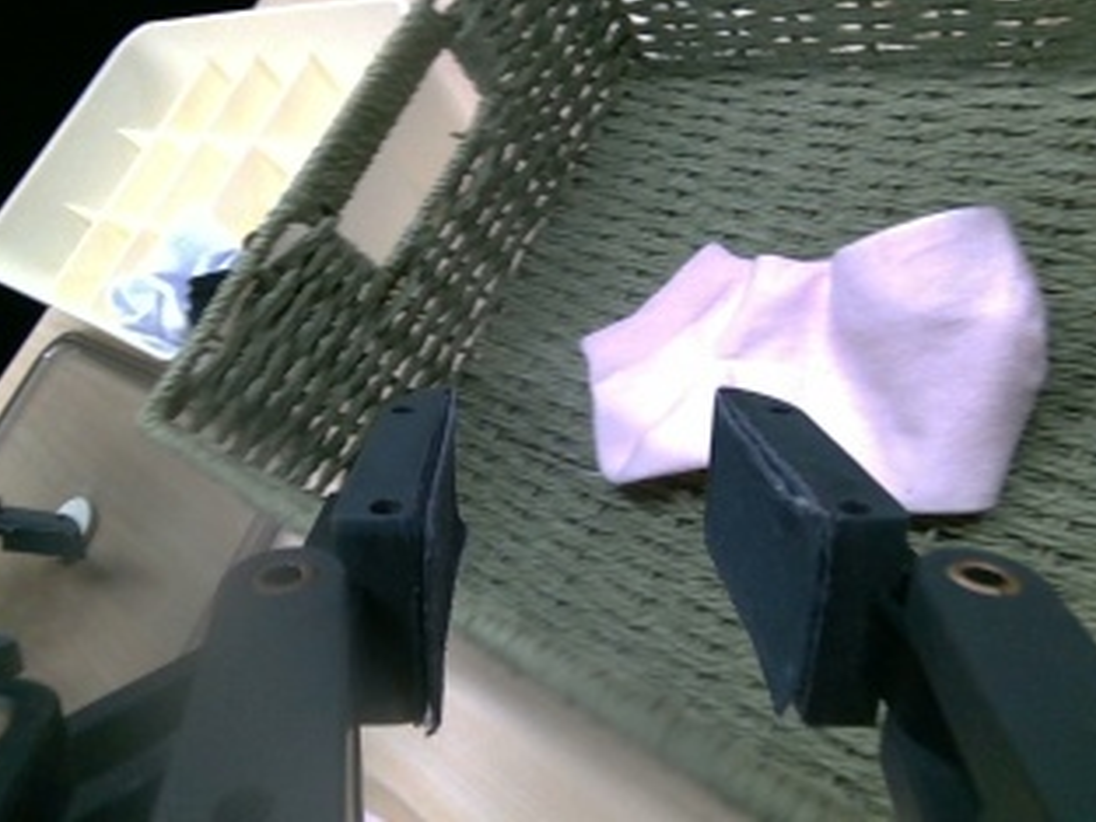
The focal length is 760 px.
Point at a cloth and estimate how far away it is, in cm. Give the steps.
Location: (887, 334)
Opposite edges: (598, 410), (1046, 350)
Size in the image = √((1046 - 598)² + (410 - 350)²) = 452 px
Real size ≈ 13.5 cm
Distance = focal length · real size / size in the image = 760 · 13.5 / 452 = 22.7 cm
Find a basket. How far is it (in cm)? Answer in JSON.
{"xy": [761, 117], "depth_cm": 30.6}
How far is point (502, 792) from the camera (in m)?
0.24
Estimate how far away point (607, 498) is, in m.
0.26
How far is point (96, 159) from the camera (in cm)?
50.5
